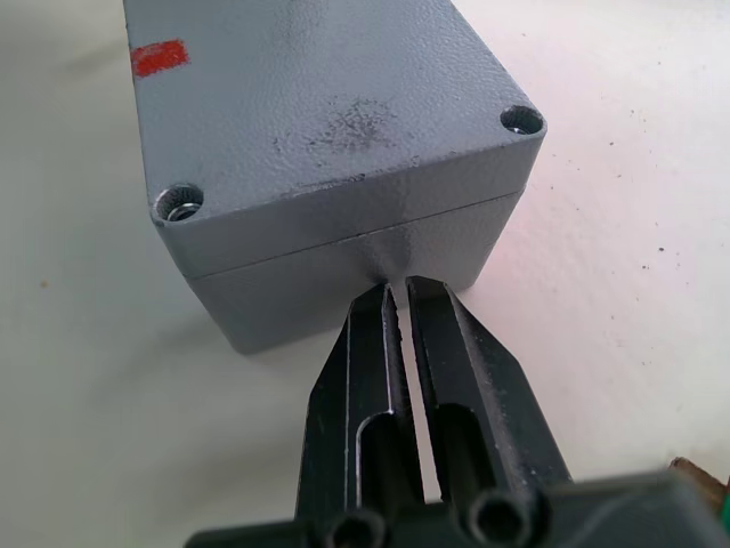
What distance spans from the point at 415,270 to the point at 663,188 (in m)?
0.102

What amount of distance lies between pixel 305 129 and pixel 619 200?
111 mm

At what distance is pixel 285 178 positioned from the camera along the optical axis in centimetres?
6.9

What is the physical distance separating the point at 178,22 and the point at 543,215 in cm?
10.7

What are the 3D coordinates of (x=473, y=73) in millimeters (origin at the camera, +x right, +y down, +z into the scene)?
(20, -37, 82)

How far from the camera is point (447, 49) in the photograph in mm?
86

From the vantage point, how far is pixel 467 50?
3.37 inches

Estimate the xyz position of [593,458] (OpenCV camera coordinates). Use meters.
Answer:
(0.051, 0.042, 0.100)

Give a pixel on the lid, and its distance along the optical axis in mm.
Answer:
(326, 110), 77 mm

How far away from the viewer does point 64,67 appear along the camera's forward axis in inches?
5.71

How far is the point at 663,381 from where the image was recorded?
0.111m

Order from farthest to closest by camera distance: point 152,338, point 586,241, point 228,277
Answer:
point 586,241 → point 152,338 → point 228,277

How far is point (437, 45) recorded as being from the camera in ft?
0.284

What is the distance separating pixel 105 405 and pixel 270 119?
0.071 meters

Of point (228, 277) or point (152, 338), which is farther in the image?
point (152, 338)

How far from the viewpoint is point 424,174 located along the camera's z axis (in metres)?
0.073

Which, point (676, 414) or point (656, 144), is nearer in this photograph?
point (676, 414)

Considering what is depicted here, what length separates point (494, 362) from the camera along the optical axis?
0.235 feet
